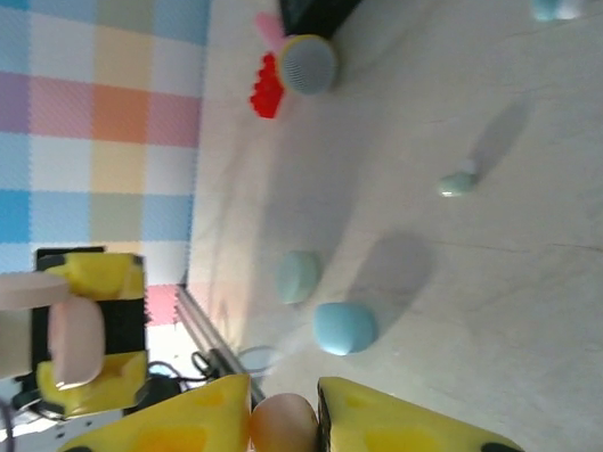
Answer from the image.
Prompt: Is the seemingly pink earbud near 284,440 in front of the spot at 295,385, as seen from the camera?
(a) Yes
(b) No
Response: (a)

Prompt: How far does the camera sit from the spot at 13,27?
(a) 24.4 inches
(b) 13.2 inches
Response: (a)

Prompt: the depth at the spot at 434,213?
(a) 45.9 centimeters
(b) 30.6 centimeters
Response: (b)

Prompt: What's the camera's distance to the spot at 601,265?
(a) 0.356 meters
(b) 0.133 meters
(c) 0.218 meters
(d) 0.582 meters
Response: (c)

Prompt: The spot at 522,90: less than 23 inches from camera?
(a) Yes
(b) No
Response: (a)

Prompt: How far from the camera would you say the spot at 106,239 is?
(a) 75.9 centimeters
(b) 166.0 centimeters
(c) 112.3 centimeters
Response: (a)

